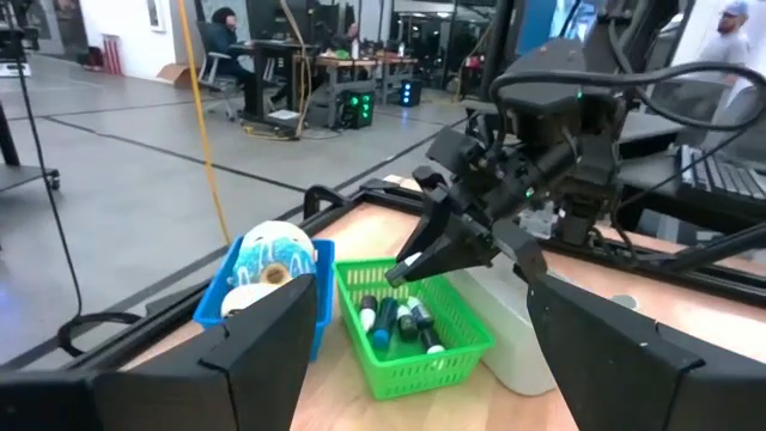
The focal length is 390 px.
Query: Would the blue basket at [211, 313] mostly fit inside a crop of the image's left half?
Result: yes
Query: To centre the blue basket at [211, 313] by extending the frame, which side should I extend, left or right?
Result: left
